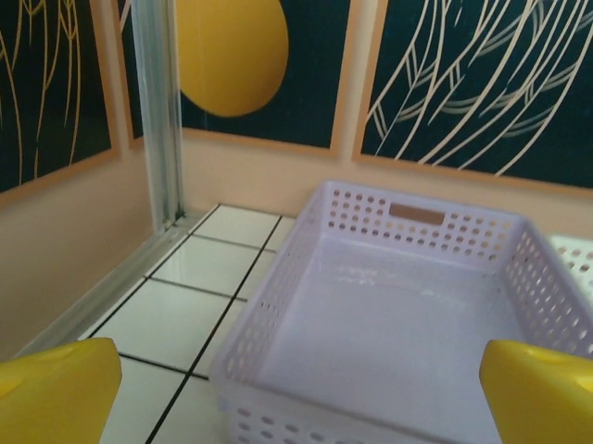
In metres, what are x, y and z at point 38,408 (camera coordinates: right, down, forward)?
(-0.047, 0.034, 0.067)

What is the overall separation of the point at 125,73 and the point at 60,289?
261 mm

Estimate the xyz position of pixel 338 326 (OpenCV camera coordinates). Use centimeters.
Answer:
(4.3, 9.9, 35.6)

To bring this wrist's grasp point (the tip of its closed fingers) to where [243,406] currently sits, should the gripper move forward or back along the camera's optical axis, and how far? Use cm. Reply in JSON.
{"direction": "forward", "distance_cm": 11.1}

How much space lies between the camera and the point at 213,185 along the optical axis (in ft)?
1.838

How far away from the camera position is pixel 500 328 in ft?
1.219

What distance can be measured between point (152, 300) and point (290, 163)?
0.856 ft

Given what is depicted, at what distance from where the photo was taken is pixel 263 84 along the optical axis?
47.7cm

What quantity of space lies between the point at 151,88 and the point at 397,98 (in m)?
0.316

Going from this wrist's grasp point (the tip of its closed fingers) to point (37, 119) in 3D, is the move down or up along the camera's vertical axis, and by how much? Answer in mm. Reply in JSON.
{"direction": "up", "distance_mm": 131}

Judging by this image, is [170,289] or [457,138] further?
[457,138]

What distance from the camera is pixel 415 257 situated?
47.7cm

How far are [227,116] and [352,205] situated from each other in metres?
0.212

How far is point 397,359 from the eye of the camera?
0.326m

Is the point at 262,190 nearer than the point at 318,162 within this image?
No

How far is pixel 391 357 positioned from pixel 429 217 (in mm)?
201

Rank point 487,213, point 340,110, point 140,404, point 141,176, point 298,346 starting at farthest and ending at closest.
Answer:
1. point 141,176
2. point 340,110
3. point 487,213
4. point 298,346
5. point 140,404

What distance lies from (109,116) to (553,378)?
47.2 centimetres

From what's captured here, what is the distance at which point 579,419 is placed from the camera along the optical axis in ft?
0.210

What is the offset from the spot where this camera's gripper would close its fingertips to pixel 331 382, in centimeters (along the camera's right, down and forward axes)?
(2.8, 9.6, 20.5)

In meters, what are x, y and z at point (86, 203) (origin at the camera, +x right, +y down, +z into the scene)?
(-0.234, -0.024, 0.409)

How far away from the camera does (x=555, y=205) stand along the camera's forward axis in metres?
0.468

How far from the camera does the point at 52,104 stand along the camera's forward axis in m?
0.347

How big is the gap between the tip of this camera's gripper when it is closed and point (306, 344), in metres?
0.250

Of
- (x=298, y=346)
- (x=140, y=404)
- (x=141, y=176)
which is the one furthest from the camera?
(x=141, y=176)

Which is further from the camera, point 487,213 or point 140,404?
point 487,213

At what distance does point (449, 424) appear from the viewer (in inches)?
10.82
